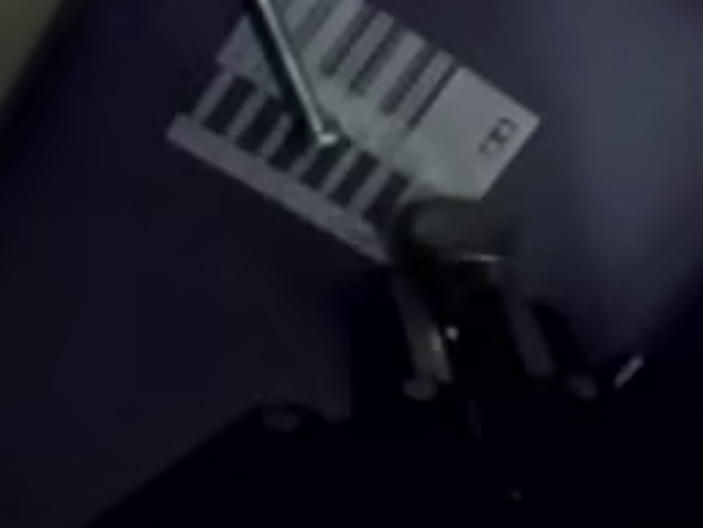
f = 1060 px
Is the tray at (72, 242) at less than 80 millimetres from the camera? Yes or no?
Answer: No
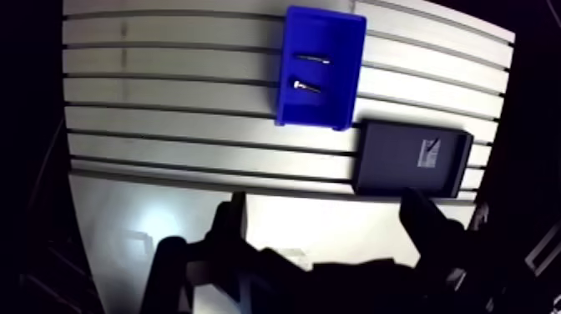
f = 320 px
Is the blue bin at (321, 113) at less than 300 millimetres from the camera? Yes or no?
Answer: No
